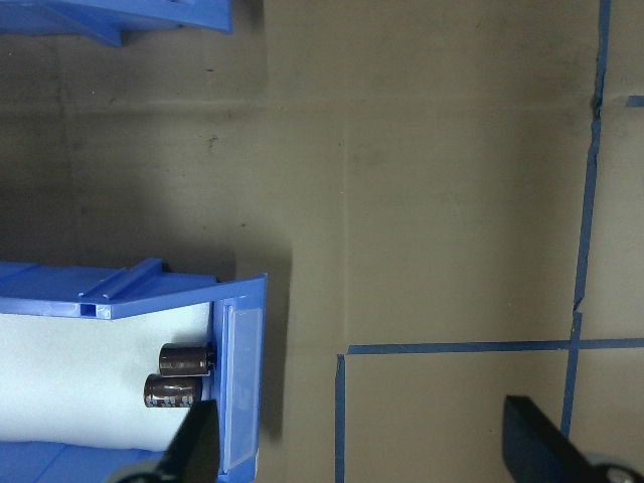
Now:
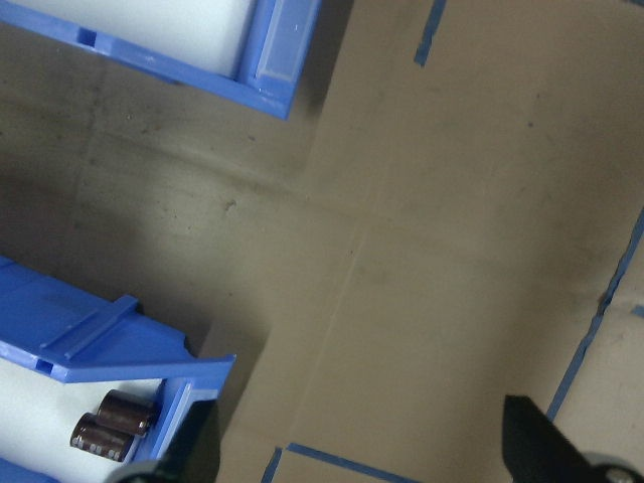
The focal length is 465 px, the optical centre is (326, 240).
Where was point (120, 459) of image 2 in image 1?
[195, 402]
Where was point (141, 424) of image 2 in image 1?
[201, 363]
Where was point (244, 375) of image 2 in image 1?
[283, 298]
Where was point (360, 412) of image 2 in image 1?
[403, 295]
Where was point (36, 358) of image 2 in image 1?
[78, 305]
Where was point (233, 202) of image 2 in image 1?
[215, 137]
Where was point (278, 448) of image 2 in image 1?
[339, 355]
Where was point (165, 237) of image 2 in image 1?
[165, 193]
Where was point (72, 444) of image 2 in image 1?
[147, 403]
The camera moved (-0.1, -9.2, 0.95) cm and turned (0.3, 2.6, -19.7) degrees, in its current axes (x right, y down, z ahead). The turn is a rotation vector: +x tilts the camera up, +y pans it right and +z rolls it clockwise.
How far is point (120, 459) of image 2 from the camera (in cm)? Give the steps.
Match in image 1: (195, 402)
Lens distortion: small
Without the rotation = (195, 402) rotated by (-0.3, -2.6, 19.7) degrees = (124, 349)
Shift in y = 349 - 459 = -110 px
Pixels from centre = 349 - 240 = 109 px
Depth = (focal length * move down - pixels from centre * move ahead) / shift = (465 * (-9.2) - 109 * 0.95) / (-110) = (-4278 - 103.55) / (-110) = -4381.55 / (-110) = 39.8 cm
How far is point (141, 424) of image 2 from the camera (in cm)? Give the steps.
Match in image 1: (201, 363)
Lens distortion: small
Without the rotation = (201, 363) rotated by (-0.3, -2.6, 19.7) degrees = (143, 314)
Shift in y = 314 - 424 = -110 px
Pixels from centre = 314 - 240 = 74 px
Depth = (focal length * move down - pixels from centre * move ahead) / shift = (465 * (-9.2) - 74 * 0.95) / (-110) = (-4278 - 70.3) / (-110) = -4348.3 / (-110) = 39.5 cm
